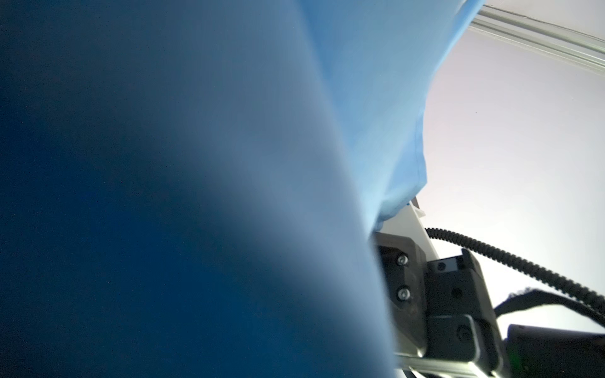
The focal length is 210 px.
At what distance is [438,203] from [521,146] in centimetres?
21.9

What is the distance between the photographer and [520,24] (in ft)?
1.587

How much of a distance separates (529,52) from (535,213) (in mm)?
354

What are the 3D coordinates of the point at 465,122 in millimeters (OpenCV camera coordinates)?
(413, -156, 552)

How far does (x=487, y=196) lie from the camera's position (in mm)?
544

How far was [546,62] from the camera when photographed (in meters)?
0.484

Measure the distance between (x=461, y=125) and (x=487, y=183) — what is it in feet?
0.501

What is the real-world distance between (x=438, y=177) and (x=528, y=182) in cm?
19.1

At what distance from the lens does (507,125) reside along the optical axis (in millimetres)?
519

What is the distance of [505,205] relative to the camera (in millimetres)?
531

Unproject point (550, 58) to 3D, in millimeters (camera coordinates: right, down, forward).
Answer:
(555, -272, 481)

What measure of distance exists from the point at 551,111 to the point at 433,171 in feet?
0.872

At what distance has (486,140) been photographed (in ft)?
1.763

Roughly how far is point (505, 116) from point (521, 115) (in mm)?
30

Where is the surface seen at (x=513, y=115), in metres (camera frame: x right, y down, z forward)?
(0.503, -0.161, 0.514)

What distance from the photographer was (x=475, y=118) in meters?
0.543

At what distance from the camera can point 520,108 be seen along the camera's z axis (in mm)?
508

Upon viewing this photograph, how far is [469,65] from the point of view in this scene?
0.541 metres
